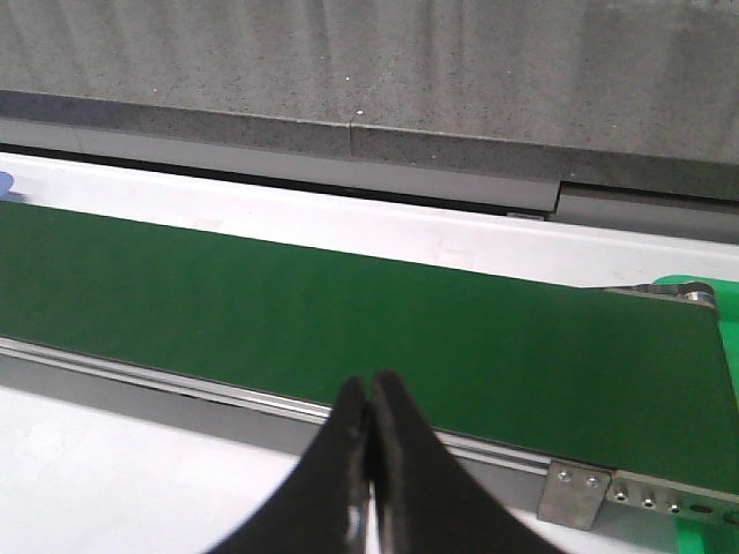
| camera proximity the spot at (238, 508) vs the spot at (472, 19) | spot at (238, 508) |
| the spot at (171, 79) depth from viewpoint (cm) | 69.2 |
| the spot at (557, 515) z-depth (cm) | 36.7 |
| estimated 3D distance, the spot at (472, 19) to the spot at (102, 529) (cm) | 77.2 |
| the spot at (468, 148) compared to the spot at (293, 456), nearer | spot at (293, 456) |
